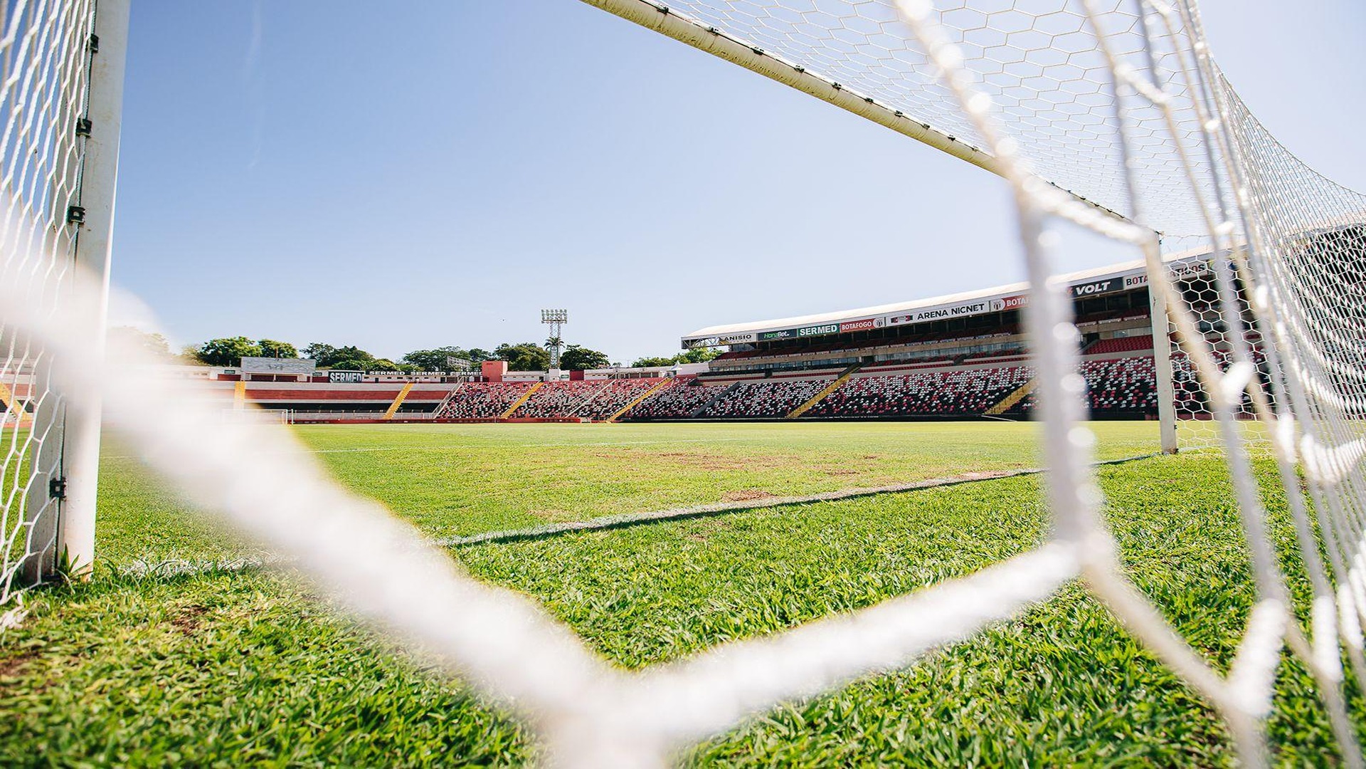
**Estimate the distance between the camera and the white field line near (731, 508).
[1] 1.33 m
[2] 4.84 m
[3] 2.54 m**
2

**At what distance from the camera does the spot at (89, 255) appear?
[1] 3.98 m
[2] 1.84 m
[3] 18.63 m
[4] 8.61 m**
1

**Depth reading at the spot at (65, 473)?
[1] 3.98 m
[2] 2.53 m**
1

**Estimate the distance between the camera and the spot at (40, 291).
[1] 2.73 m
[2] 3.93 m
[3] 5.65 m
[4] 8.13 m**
2

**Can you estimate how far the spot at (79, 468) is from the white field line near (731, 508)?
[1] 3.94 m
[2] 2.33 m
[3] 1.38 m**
1

